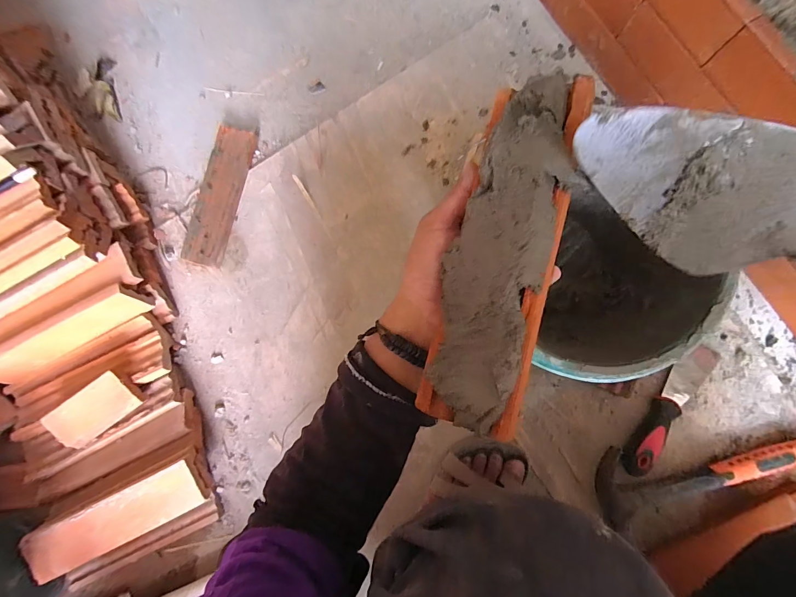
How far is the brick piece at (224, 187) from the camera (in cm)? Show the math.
Endpoints: (241, 127), (198, 264)
Physical size ≈ 22.9 cm
Size in the image = √((241 - 198)² + (264 - 127)²) = 144 px
Focal length ≈ 360 px
Distance from the camera = focal length · physical size / size in the image = 360 · 22.9 / 144 = 57.2 cm
